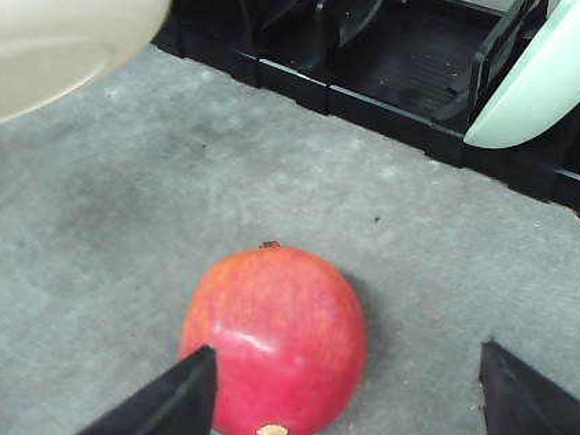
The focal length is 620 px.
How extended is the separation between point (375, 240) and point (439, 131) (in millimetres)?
72

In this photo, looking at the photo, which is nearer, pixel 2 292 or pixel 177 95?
pixel 2 292

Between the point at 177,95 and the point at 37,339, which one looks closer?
the point at 37,339

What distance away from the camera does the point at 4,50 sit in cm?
24.4

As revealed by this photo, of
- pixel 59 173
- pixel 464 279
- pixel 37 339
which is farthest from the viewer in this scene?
pixel 59 173

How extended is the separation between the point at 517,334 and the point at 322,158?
153mm

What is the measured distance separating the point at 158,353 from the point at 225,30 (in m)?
0.223

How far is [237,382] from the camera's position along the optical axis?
23.6 centimetres

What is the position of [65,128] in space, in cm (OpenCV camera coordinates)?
(-14.8, -5.9, 42.7)

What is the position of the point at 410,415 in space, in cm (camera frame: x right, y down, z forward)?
(5.4, 8.8, 27.3)

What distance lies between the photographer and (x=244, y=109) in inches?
16.08

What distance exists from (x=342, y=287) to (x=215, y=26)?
246mm

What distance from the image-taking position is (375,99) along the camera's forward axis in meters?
0.363

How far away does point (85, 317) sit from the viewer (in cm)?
33.7

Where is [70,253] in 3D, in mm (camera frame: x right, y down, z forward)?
(-123, 20, 365)

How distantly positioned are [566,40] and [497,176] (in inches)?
5.24

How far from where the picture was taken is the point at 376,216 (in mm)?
339

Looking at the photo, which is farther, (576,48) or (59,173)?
(59,173)

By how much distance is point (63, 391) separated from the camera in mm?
315

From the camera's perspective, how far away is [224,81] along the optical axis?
0.428 metres

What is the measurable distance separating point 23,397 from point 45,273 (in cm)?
7.1

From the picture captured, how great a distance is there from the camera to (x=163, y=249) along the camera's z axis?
354 millimetres

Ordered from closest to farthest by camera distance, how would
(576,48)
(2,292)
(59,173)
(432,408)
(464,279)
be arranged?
(576,48)
(432,408)
(464,279)
(2,292)
(59,173)
